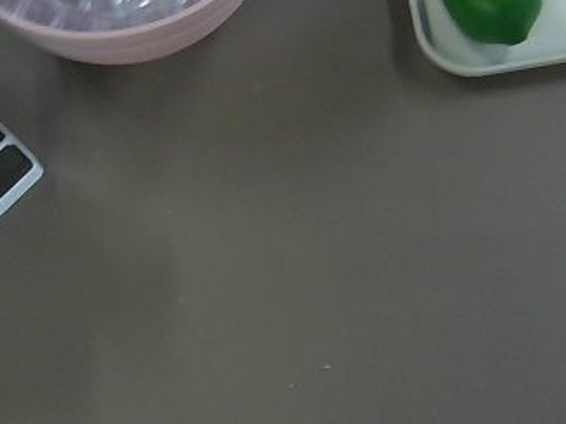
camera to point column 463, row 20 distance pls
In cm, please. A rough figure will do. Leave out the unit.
47
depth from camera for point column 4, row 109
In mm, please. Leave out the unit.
487
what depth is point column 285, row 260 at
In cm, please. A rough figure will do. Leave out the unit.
46
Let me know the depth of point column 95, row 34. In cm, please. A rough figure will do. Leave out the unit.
40
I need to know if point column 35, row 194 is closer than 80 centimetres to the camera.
yes
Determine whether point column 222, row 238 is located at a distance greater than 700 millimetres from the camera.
no
